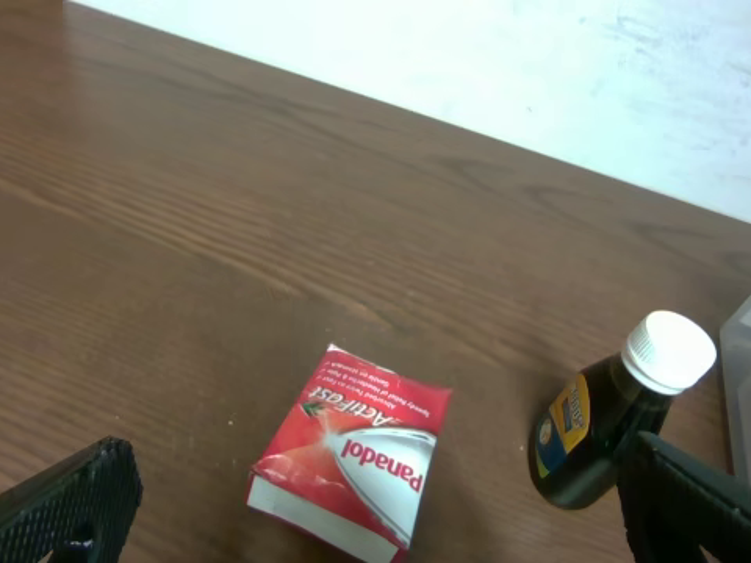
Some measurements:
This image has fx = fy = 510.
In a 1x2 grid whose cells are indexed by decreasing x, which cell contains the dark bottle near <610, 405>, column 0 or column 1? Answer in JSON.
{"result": "column 0"}

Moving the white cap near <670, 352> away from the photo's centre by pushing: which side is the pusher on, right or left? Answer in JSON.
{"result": "left"}

